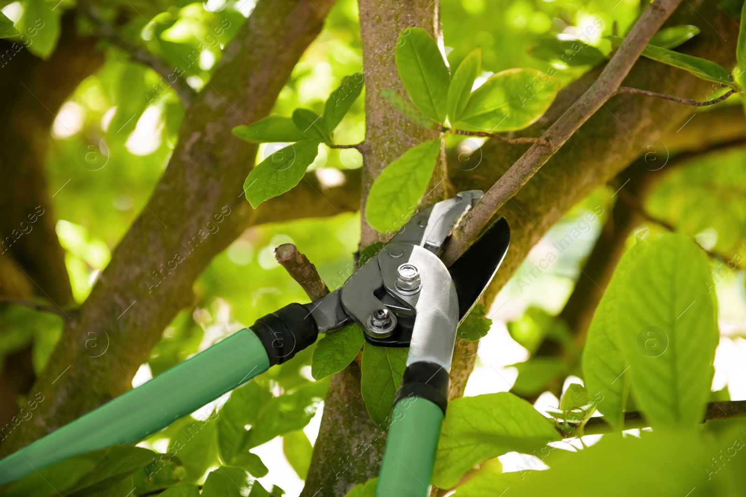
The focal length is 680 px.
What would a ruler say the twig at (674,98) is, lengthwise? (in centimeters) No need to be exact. 10 cm
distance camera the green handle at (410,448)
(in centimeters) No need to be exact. 49 cm
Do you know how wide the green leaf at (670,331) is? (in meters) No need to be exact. 0.06 m
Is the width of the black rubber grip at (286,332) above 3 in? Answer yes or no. no
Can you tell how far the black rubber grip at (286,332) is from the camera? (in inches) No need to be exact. 24 in
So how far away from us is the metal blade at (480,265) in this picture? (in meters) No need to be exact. 0.68 m
